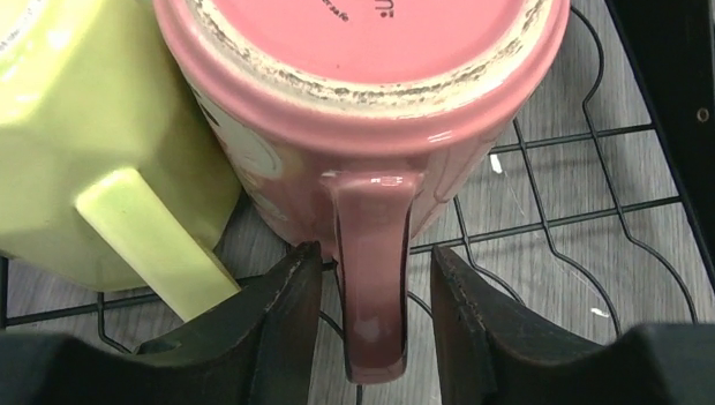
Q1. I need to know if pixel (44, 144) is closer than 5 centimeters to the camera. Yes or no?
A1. No.

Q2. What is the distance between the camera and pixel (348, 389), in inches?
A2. 7.5

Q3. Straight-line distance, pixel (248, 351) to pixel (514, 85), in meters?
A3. 0.064

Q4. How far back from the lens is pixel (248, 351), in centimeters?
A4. 7.3

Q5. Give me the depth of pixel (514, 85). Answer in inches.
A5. 3.5

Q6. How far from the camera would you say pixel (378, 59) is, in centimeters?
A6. 8.8

